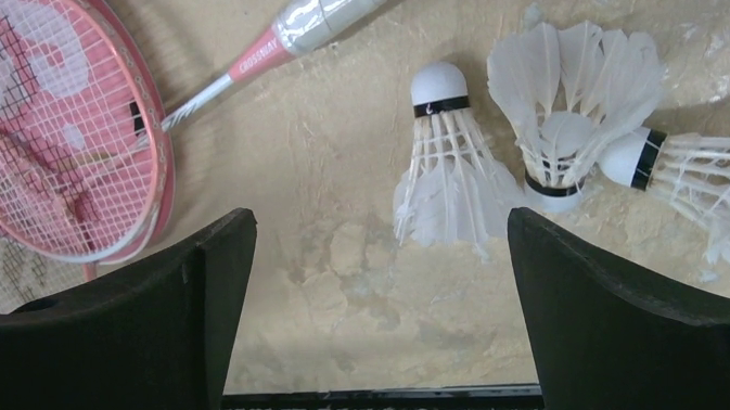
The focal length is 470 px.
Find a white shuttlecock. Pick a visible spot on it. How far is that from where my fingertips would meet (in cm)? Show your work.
Where the fingertips would meet: at (381, 216), depth ≈ 15.0 cm
White shuttlecock: at (574, 76), depth ≈ 19.6 cm
Forward = object depth - fingertip depth = 19.6 - 15.0 = 4.6 cm
Right of the fingertips ≈ 8.0 cm
Down from the fingertips ≈ -5.4 cm
Distance = √(forward² + right² + down²) = √(4.6² + 8.0² + (-5.4)²) = 10.7 cm
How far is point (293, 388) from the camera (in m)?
0.38
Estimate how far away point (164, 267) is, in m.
0.10
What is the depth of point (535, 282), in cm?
12.3
